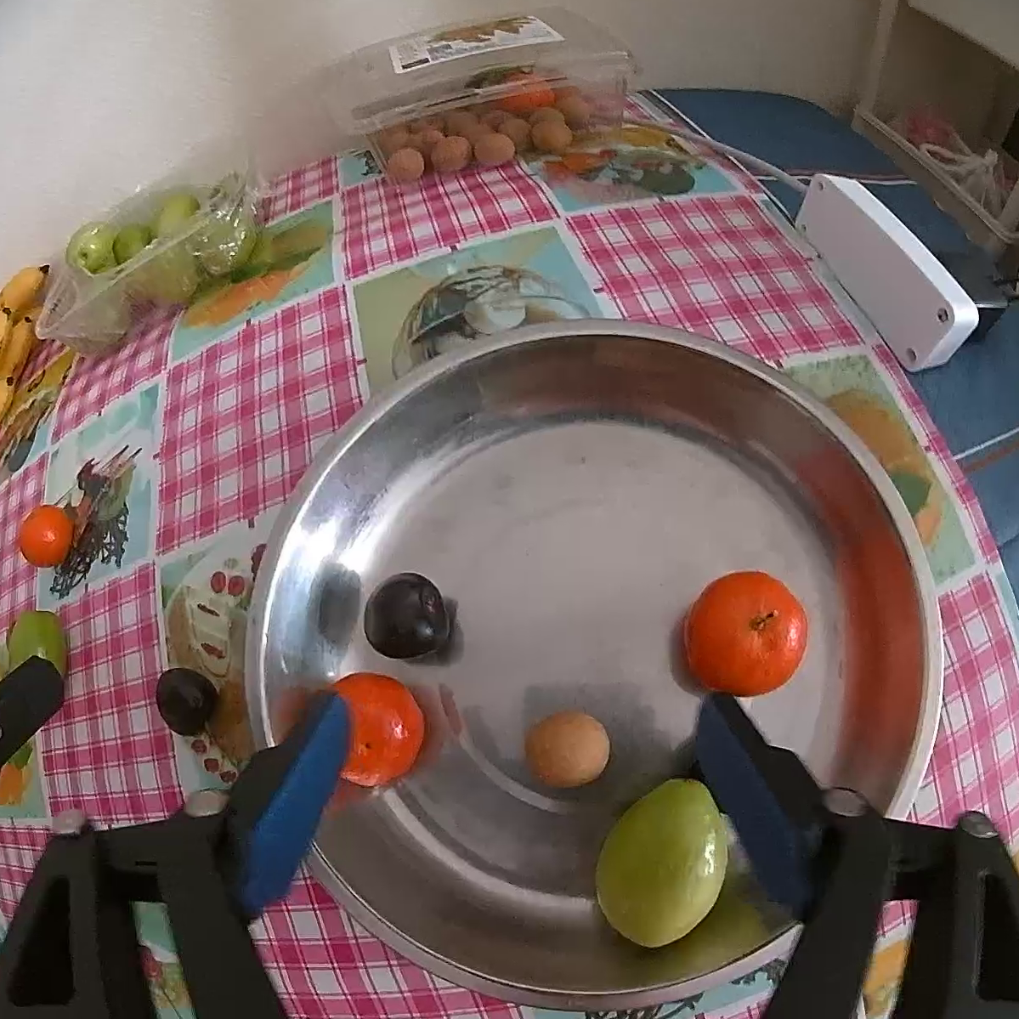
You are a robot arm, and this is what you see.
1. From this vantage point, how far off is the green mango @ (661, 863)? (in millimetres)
123
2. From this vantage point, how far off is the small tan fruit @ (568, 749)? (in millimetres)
148
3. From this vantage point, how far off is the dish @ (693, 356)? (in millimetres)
174
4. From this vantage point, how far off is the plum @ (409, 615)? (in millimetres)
165
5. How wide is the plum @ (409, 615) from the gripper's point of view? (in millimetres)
30
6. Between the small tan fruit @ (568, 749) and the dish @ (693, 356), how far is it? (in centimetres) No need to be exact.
14
